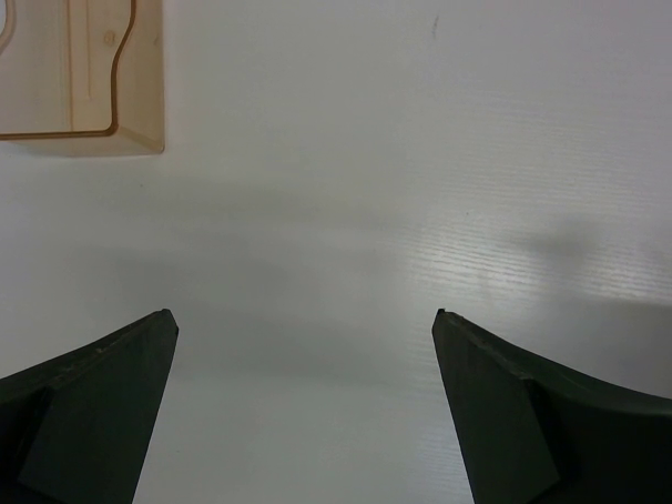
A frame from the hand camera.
Right now, the pale wooden tray @ column 68, row 72 is 0.259 m from the gripper tips.
